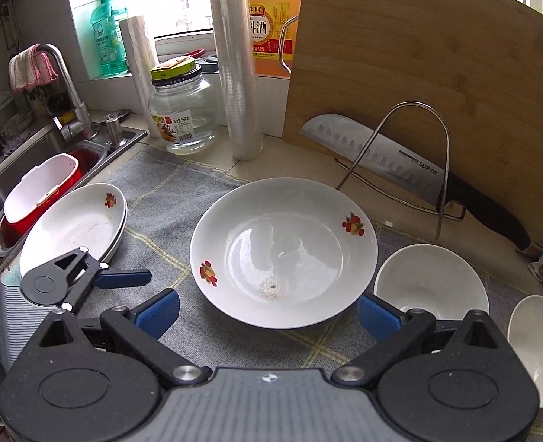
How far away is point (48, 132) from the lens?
28.00 inches

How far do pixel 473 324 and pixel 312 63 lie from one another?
295 millimetres

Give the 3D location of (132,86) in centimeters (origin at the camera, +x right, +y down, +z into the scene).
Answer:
(-33.1, -32.4, 55.1)

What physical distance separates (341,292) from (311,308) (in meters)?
0.030

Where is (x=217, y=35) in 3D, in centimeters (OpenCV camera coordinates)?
(-6.7, -23.2, 28.6)

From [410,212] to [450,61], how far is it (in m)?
0.188

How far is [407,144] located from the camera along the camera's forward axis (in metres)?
0.256

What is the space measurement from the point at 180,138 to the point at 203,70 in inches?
5.15

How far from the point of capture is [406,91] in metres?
0.237

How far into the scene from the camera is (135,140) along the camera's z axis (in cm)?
49.1

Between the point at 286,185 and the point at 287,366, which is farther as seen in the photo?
the point at 286,185

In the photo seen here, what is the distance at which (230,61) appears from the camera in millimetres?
306

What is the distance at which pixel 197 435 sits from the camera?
3.7 cm

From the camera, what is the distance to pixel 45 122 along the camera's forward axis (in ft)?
2.438

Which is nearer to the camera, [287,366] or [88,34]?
[287,366]

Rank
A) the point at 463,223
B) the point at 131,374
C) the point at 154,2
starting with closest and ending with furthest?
the point at 131,374
the point at 463,223
the point at 154,2

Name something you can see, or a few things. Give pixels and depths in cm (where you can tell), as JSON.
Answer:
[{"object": "tap", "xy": [74, 98], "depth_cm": 48.7}, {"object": "cloth", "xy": [160, 212], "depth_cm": 34.7}, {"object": "wire rack", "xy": [442, 184]}, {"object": "lone plate", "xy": [283, 256], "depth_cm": 28.1}]

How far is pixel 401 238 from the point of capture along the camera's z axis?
0.950 ft
